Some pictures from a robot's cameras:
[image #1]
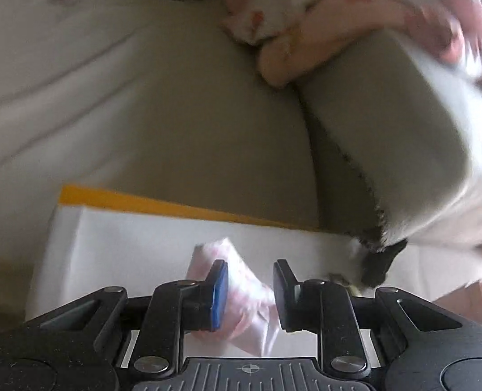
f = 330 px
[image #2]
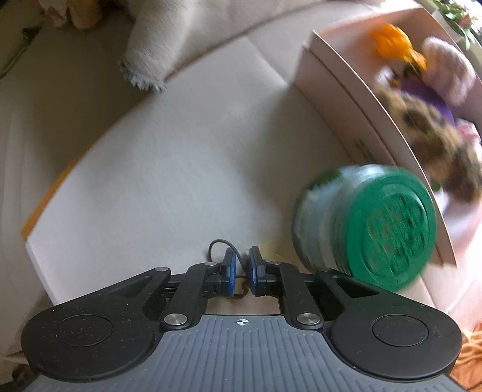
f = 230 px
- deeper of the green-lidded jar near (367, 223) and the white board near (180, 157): The white board.
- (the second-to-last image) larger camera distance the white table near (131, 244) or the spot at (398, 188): The spot at (398, 188).
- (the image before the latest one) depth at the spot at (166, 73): 422 millimetres.
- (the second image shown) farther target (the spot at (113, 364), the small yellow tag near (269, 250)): The small yellow tag near (269, 250).
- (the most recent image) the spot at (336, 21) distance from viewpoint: 175 millimetres.
